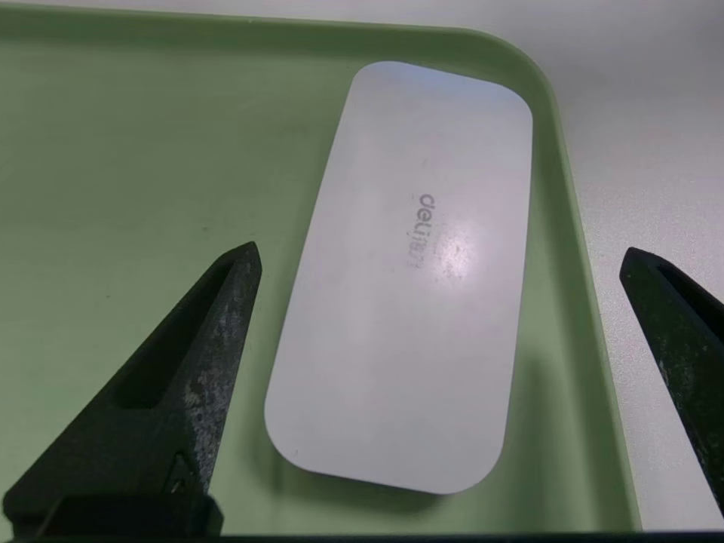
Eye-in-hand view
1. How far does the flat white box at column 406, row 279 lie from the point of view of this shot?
Around 12.9 cm.
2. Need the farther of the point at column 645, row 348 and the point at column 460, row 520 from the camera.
The point at column 645, row 348.
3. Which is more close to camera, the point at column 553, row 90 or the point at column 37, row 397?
The point at column 37, row 397.
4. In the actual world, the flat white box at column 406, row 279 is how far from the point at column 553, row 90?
Around 12.3 cm.
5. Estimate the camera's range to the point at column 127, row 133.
Around 18.0 cm.
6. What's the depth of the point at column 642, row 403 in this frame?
Around 15.0 cm.
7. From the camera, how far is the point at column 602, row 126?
Around 19.0 cm.
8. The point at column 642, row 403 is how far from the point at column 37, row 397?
Around 18.5 cm.
